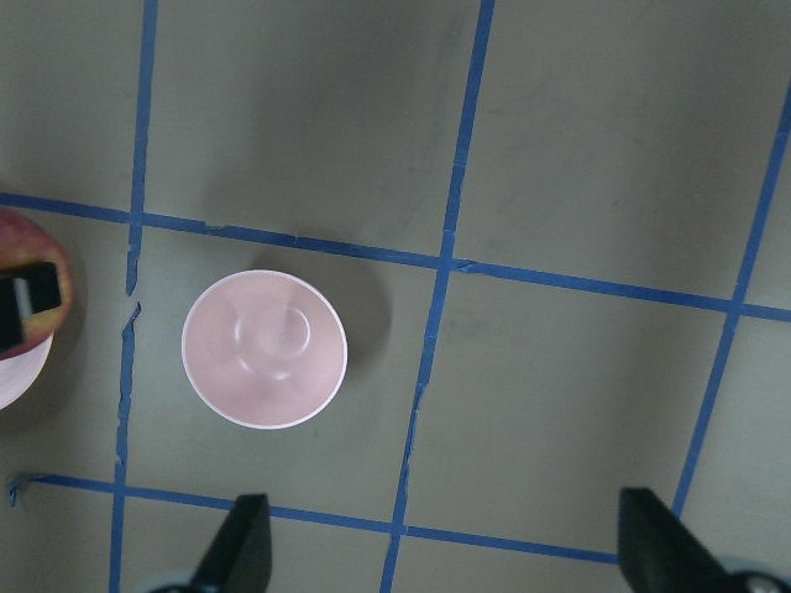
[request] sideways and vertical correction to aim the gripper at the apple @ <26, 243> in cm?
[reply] 22.2 centimetres to the left and 7.1 centimetres up.
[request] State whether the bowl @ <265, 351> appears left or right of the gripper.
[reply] I'm going with left.
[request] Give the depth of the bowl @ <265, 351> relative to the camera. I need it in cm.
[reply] Somewhere near 46.7 centimetres.
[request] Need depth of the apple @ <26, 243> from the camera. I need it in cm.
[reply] 32.1 centimetres.
